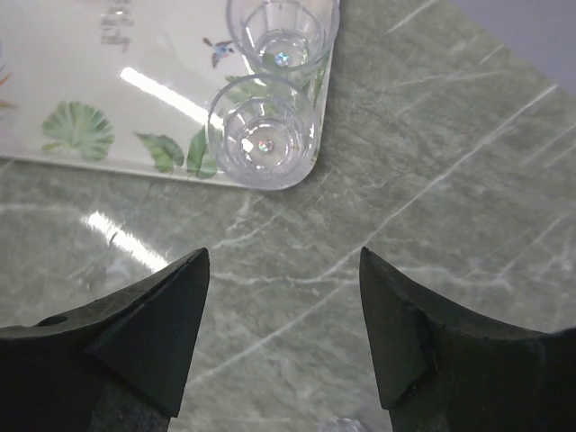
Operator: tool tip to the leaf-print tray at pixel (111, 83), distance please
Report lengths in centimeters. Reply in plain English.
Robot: About 30 cm from the leaf-print tray.
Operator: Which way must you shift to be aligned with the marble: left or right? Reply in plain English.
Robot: Confirmed: right.
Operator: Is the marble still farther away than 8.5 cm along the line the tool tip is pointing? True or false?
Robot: True.
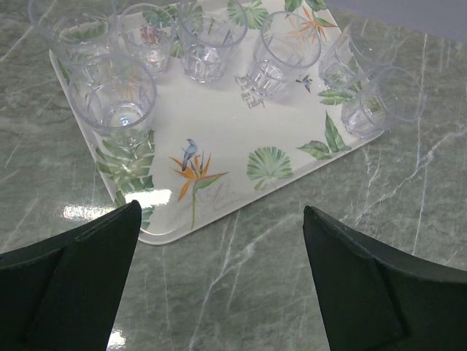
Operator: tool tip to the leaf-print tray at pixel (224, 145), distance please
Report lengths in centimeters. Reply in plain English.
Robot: About 25 cm from the leaf-print tray.
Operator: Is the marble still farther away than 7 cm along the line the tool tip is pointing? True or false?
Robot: False.
